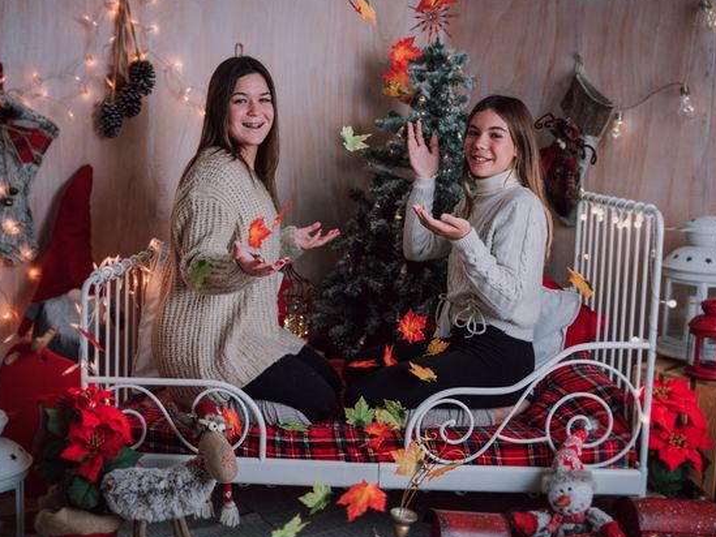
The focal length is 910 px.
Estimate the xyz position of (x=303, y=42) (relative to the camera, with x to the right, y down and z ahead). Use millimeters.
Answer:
(-243, -1004, 4058)

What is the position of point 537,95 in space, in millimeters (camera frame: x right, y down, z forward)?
(791, -759, 4009)

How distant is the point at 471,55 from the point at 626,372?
1.64 metres

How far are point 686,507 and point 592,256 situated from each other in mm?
1445

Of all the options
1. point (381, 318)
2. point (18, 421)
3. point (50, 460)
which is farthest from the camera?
point (381, 318)

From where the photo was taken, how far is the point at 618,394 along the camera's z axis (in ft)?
9.66

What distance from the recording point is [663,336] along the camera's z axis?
348 centimetres

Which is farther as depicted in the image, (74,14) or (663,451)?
(74,14)

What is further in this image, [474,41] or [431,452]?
[474,41]

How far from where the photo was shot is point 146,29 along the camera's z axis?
3.64 metres

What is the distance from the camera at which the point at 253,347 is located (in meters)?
2.83

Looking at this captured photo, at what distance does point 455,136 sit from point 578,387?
111 cm

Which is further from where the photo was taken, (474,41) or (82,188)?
(474,41)

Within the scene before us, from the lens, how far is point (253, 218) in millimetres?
2872

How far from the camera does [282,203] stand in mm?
4097

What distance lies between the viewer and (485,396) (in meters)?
2.86

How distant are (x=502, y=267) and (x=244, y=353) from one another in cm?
83

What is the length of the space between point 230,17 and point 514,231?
5.70 ft

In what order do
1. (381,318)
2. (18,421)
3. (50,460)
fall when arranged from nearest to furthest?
(50,460) < (18,421) < (381,318)

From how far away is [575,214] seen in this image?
3890 mm

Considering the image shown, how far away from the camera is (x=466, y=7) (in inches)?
167

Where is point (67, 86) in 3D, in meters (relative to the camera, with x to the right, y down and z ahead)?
(-1.10, -0.69, 3.46)

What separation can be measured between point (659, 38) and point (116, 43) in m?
2.13
